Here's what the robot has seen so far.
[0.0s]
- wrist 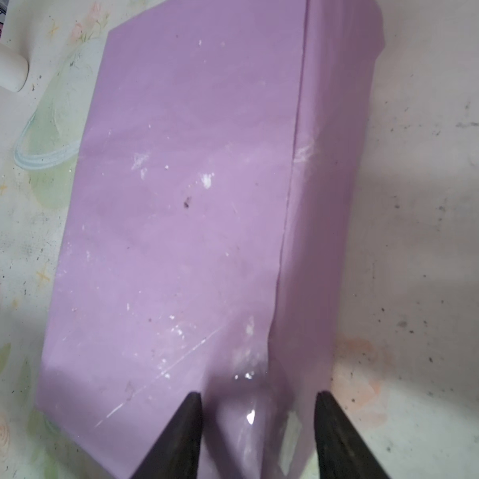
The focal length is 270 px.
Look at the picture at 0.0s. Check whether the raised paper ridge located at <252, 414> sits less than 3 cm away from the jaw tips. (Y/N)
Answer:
Y.
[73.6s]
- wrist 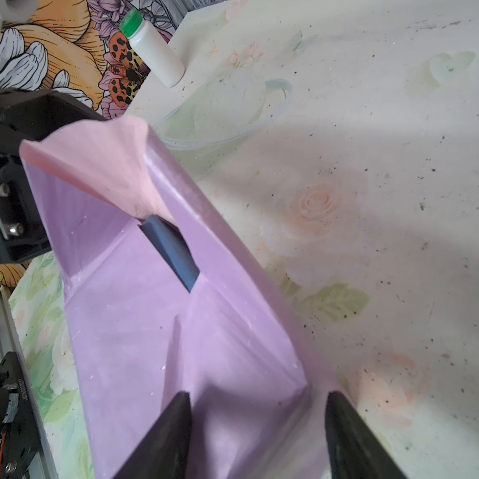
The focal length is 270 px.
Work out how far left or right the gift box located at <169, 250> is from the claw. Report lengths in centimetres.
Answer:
4 cm to the left or so.
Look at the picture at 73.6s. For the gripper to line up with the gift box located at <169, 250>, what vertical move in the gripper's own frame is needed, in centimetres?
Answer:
Offset is 3 cm up.
